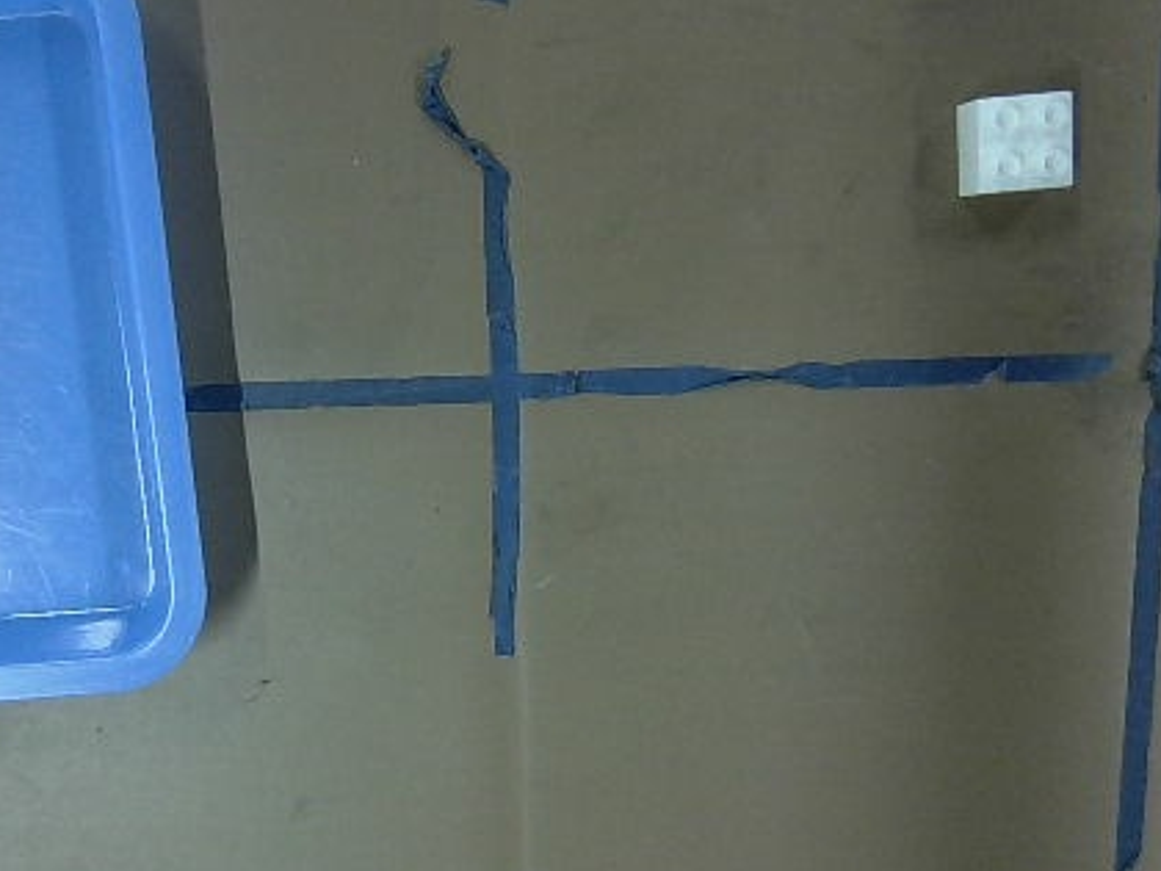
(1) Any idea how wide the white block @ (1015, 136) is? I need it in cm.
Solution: Roughly 4 cm.
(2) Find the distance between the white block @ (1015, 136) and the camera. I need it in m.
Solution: The camera is 0.43 m from the white block @ (1015, 136).
